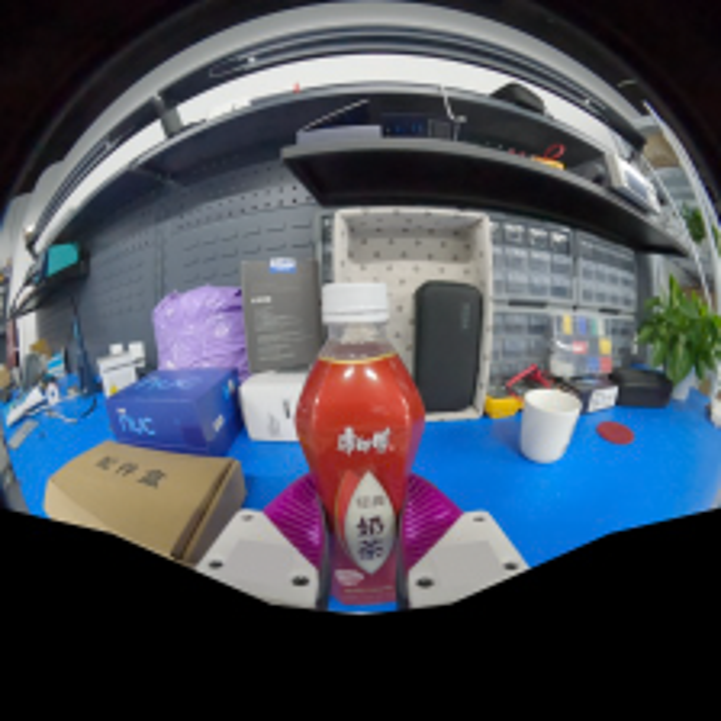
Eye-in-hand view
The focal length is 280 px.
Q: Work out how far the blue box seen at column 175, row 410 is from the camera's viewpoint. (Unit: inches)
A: Approximately 11.8 inches.
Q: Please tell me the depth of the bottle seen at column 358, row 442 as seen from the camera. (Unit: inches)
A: 3.7 inches, roughly.
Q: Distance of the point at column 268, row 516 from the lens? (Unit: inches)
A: About 3.6 inches.
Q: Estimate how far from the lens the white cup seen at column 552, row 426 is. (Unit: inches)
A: Depth: 11.1 inches.
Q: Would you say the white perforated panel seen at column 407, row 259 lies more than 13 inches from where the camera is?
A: yes
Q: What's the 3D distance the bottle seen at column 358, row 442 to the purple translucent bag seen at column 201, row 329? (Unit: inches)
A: Estimated: 18.7 inches.
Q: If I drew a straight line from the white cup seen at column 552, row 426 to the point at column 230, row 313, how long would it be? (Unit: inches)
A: Best guess: 21.4 inches.
